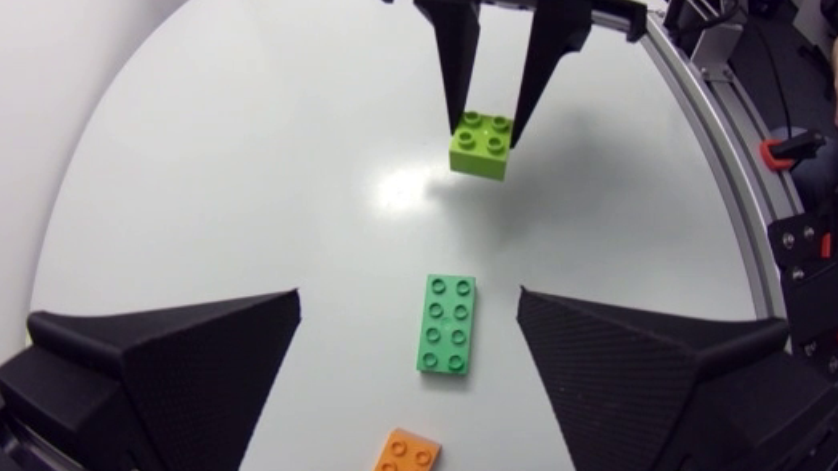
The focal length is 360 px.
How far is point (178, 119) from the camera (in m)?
0.389
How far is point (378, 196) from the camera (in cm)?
29.0
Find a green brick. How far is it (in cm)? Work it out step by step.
Location: (447, 326)
Edges: (422, 321), (471, 327)
Apparent size = sqrt((471 - 422)^2 + (327 - 321)^2) = 49 px
Real size ≈ 3.1 cm
Depth = focal length * real size / apparent size = 360 * 3.1 / 49 = 22.8 cm
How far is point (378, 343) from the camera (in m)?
0.237
